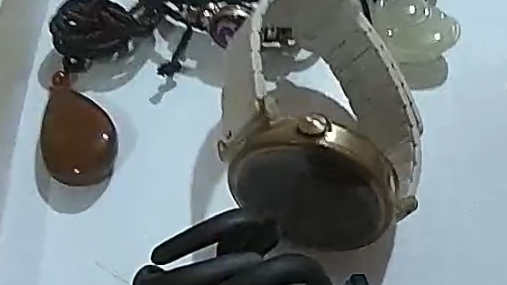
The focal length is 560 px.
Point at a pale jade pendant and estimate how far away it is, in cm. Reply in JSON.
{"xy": [420, 31], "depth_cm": 19.5}
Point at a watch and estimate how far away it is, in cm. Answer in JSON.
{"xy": [324, 158], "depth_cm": 12.6}
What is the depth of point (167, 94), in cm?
18.6
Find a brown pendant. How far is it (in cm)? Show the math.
Position in the image: (78, 145)
Endpoints: (69, 187), (88, 97)
Size in pixels = √((88 − 69)² + (187 − 97)²) = 92 px
Physical size ≈ 2.9 cm
Depth = focal length × physical size / size in pixels = 560 × 2.9 / 92 = 17.7 cm
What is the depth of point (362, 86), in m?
0.174
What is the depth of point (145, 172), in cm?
16.9
